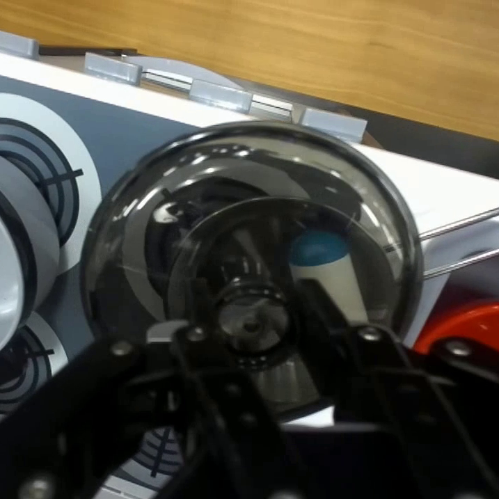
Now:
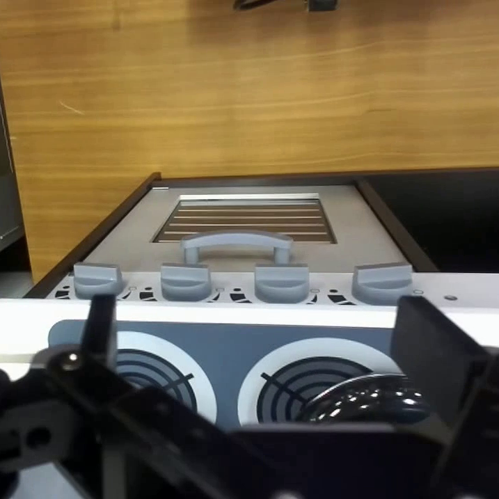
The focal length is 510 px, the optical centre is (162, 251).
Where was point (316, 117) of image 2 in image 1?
[316, 35]
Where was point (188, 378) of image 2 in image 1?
[76, 175]
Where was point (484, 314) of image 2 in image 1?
[432, 166]
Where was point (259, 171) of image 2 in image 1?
[240, 78]
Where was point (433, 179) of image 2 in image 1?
[413, 130]
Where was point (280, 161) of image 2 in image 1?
[265, 73]
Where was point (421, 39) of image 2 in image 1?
out of view
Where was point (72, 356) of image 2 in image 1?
on the gripper
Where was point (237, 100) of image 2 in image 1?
out of view
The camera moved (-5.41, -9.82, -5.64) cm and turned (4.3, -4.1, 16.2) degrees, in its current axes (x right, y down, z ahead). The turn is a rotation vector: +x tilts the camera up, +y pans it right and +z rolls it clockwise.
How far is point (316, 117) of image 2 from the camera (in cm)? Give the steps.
In image 1: (316, 35)
Lens distortion: small
Corrected for the turn = (316, 35) rotated by (-4.3, 4.1, -16.2) degrees = (290, 36)
Parallax in y = 36 - 117 = -81 px
Pixels from centre = 36 - 251 = -215 px
Depth = (focal length * move down - pixels from centre * move ahead) / parallax = (510 * (-9.82) - (-215) * (-5.64)) / (-81) = (-5008.2 - 1212.6) / (-81) = -6220.8 / (-81) = 76.8 cm
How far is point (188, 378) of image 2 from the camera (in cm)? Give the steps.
In image 1: (76, 175)
Lens distortion: small
Corrected for the turn = (76, 175) rotated by (-4.3, 4.1, -16.2) degrees = (101, 235)
Parallax in y = 235 - 378 = -143 px
Pixels from centre = 235 - 251 = -16 px
Depth = (focal length * move down - pixels from centre * move ahead) / parallax = (510 * (-9.82) - (-16) * (-5.64)) / (-143) = (-5008.2 - 90.24) / (-143) = -5098.44 / (-143) = 35.7 cm
